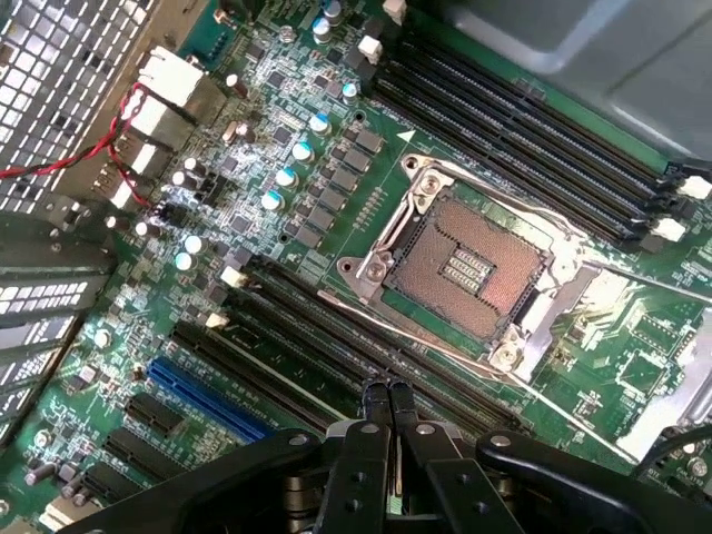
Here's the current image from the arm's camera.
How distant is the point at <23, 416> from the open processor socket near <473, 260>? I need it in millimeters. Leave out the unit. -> 229
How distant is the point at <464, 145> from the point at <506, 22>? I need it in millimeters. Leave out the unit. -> 53
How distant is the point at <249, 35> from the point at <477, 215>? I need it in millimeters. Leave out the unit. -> 137
